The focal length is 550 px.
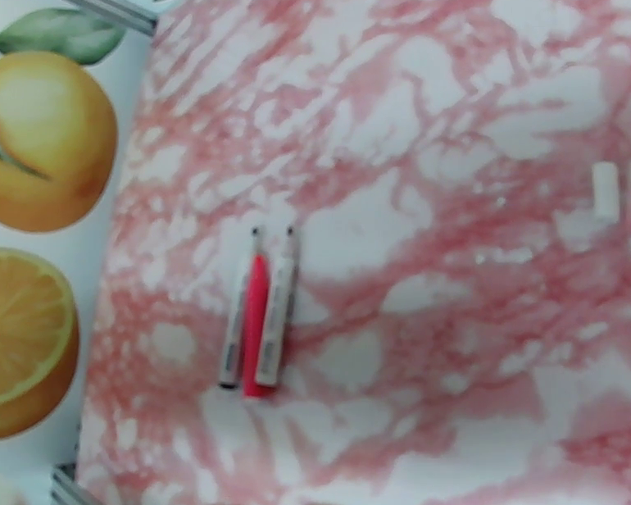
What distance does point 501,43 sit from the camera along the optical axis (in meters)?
0.340

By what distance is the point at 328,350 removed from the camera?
0.389 metres

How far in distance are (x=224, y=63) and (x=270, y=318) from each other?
321 mm

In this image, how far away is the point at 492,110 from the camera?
33.5cm

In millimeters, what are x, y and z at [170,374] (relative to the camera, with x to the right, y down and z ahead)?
(-143, 121, 523)

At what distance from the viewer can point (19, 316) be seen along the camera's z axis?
2.241 ft

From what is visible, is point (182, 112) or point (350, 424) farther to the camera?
point (182, 112)

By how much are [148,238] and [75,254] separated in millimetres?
208

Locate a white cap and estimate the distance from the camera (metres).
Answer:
[604, 193], 0.260 metres

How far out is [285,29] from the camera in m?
0.519

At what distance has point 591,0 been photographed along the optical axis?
29.2 centimetres

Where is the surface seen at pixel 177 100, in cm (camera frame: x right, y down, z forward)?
(-16.9, -19.0, 65.0)

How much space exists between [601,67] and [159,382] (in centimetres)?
48.4

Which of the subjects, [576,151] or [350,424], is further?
[350,424]

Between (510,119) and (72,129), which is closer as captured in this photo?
(510,119)

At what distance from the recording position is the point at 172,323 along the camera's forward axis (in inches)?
21.30

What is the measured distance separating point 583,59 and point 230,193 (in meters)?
0.342

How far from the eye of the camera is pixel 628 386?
23.9cm
